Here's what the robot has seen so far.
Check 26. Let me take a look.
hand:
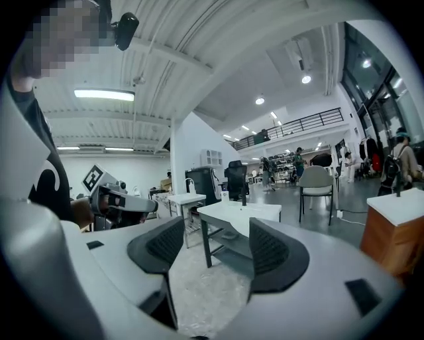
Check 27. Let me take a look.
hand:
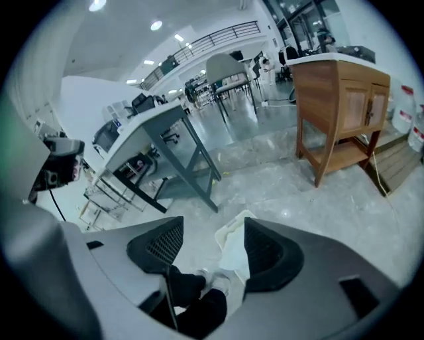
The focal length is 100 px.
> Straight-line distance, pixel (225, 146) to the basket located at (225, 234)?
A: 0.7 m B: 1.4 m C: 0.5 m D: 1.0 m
A
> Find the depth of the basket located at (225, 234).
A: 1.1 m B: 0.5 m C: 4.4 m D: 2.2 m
B
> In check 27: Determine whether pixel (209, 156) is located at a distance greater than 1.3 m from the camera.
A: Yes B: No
B
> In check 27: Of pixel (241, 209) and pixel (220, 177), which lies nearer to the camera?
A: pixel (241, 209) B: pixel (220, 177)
A
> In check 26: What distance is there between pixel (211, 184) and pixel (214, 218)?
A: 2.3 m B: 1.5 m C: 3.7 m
B
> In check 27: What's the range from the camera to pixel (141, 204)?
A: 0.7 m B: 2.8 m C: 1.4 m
C
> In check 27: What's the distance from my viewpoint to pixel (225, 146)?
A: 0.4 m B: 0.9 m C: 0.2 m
B
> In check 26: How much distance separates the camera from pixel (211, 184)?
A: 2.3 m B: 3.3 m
A
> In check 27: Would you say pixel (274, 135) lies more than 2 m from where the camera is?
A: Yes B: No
B
